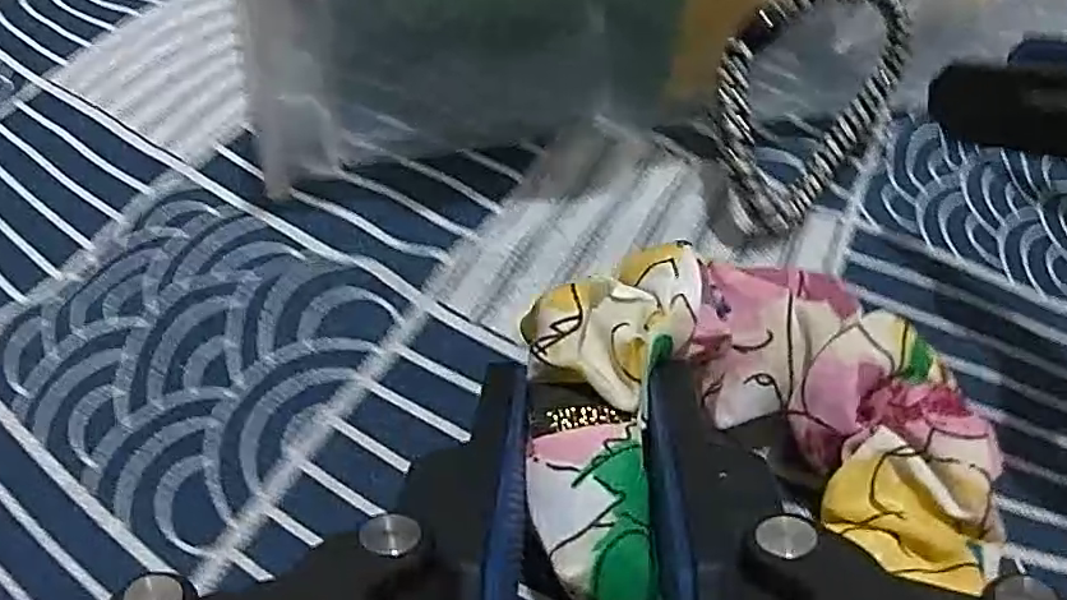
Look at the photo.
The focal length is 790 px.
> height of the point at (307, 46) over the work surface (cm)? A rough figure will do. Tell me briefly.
Relative to the work surface, the height of the point at (307, 46) is 4 cm.
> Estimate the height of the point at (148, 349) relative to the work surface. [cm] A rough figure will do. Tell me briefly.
The point at (148, 349) is 0 cm above the work surface.
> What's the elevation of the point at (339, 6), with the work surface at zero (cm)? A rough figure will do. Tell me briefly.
Measured up from the work surface, the point at (339, 6) is at 5 cm.
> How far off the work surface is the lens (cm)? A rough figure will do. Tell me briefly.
The camera is 12 cm above the work surface.
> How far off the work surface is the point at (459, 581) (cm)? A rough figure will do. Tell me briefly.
Relative to the work surface, the height of the point at (459, 581) is 4 cm.
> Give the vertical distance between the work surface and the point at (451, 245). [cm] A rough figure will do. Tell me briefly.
Measured up from the work surface, the point at (451, 245) is at 0 cm.
